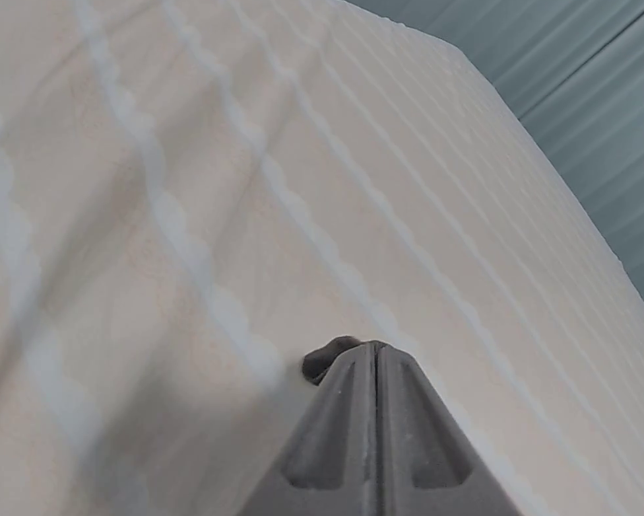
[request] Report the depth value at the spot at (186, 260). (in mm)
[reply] The depth is 158 mm.
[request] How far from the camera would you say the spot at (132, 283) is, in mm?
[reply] The camera is 140 mm from the spot at (132, 283).
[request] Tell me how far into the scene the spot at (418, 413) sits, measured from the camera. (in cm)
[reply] The depth is 7.4 cm.
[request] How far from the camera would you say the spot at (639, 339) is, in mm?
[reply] Its depth is about 569 mm.
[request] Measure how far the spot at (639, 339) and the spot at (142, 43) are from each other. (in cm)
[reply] Somewhere around 96.2 cm.
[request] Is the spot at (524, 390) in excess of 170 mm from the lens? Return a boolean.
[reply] True
